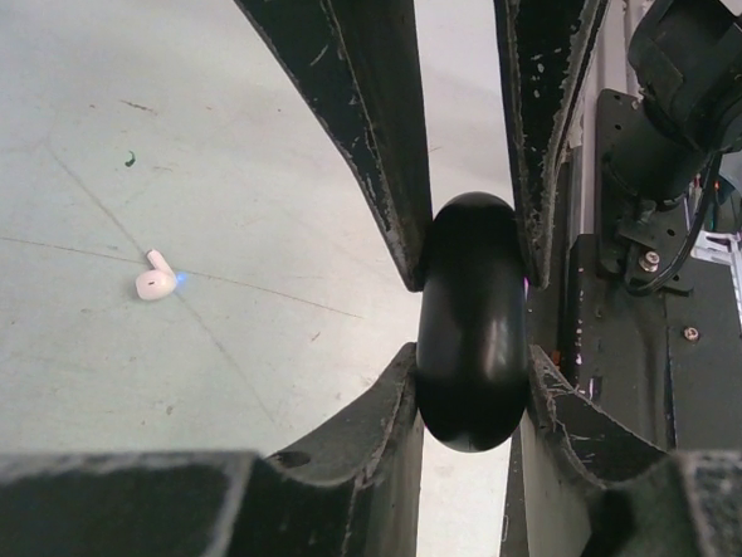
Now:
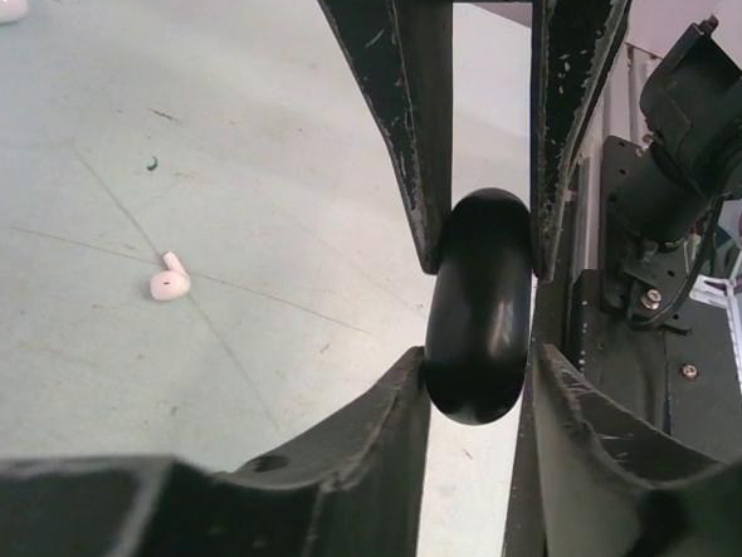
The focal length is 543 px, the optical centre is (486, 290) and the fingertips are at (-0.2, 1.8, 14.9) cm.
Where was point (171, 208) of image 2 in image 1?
[152, 203]
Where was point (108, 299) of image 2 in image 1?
[97, 303]
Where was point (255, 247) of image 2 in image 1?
[240, 237]
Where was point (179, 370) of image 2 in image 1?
[172, 369]
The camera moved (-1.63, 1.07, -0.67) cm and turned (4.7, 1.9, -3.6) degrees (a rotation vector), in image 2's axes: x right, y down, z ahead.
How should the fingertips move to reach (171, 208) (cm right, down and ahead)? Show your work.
In image 1: (152, 203)
Lens distortion: small
Corrected for the turn = (152, 203) rotated by (-4.7, -1.9, 3.6) degrees = (136, 225)
Disparity in x = 136 - 171 = -35 px
Pixels from centre = 136 - 486 = -350 px
Depth = (focal length × move right - pixels from centre × move ahead) / disparity = (543 × (-1.63) - (-350) × (-0.67)) / (-35) = (-885.09 - 234.5) / (-35) = -1119.59 / (-35) = 32.0 cm
Right of the camera ≈ -18.8 cm
Down from the camera ≈ -4.9 cm
Offset = (right, down, depth) - fingertips = (-18.8, -4.9, 32.0) - (-0.2, 1.8, 14.9) = (-18.6, -6.7, 17.1) cm
Would the fingertips close on that exact spot? no
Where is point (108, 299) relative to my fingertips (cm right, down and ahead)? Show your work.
In image 1: (97, 303)
Lens distortion: small
Corrected for the turn = (97, 303) rotated by (-4.7, -1.9, 3.6) degrees = (66, 323)
Disparity in x = 66 - 108 = -42 px
Pixels from centre = 66 - 486 = -420 px
Depth = (focal length × move right - pixels from centre × move ahead) / disparity = (543 × (-1.63) - (-420) × (-0.67)) / (-42) = (-885.09 - 281.4) / (-42) = -1166.49 / (-42) = 27.8 cm
Right of the camera ≈ -19.6 cm
Down from the camera ≈ 0.5 cm
Offset = (right, down, depth) - fingertips = (-19.6, 0.5, 27.8) - (-0.2, 1.8, 14.9) = (-19.4, -1.3, 12.9) cm
Would the fingertips close on that exact spot? no
